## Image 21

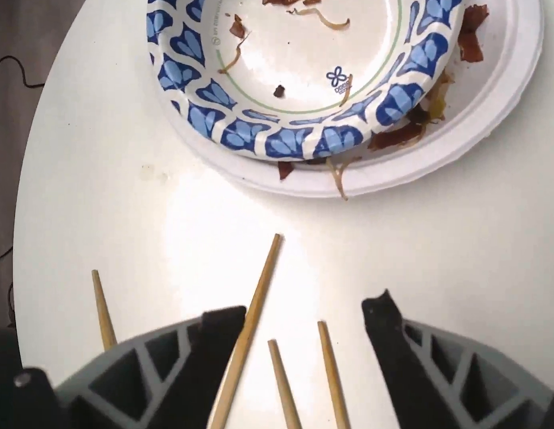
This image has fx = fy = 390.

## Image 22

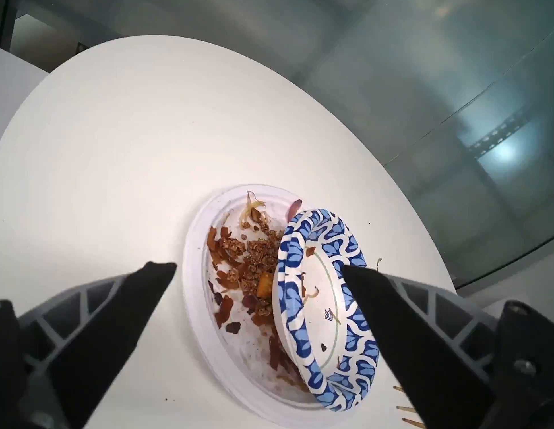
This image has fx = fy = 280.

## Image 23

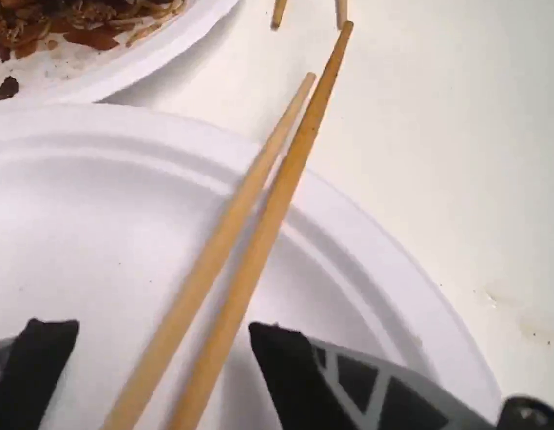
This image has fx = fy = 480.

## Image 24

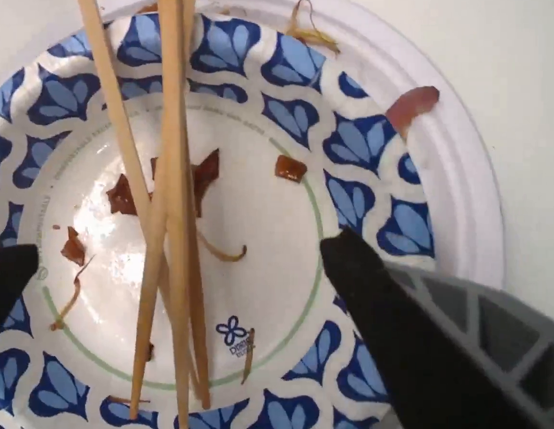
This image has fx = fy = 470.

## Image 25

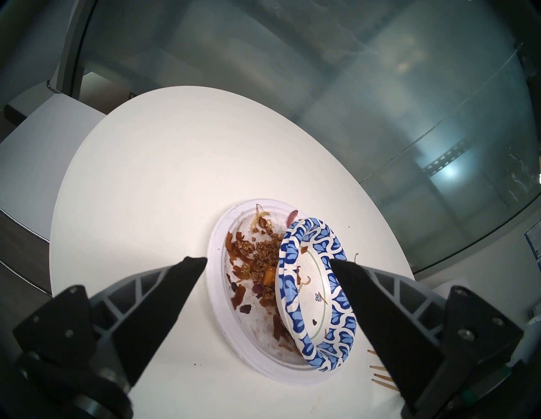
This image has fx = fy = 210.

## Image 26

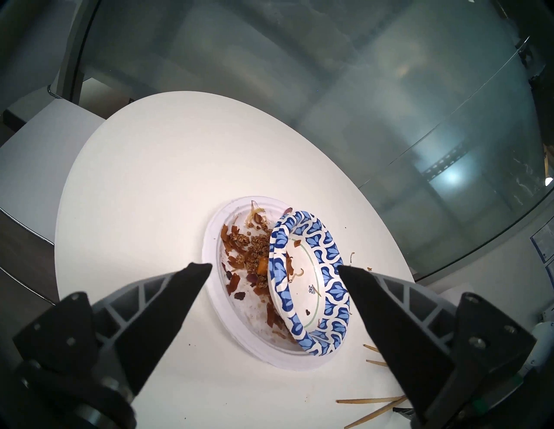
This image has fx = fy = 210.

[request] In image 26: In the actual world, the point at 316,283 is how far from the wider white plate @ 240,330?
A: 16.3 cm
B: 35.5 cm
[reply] A
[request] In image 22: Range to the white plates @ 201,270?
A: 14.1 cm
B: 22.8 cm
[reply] B
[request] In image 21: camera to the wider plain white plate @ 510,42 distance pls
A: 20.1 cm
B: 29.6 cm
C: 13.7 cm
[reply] A
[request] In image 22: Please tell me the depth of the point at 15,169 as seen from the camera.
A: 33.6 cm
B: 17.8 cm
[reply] B
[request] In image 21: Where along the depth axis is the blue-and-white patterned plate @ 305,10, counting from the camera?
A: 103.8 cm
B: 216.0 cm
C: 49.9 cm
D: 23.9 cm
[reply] D
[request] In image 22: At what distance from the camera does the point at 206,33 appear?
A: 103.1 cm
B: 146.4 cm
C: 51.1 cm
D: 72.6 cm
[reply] D
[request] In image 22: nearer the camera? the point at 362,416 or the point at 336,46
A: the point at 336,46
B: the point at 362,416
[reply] B
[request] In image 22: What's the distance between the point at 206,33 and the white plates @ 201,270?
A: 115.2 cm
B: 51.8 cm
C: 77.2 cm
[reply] C
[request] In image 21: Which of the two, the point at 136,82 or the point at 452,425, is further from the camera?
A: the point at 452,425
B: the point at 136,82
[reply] B
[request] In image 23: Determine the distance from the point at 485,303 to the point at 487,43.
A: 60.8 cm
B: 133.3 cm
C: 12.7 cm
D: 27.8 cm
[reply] C
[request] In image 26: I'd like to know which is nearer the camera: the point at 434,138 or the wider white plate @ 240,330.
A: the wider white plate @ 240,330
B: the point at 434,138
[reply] A
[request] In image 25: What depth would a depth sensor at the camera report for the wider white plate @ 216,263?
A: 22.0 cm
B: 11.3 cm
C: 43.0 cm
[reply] A
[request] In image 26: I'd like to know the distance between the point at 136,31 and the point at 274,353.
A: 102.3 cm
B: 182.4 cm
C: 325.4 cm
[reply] A
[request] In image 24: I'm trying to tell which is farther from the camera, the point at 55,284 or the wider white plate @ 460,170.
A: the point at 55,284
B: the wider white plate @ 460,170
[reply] B
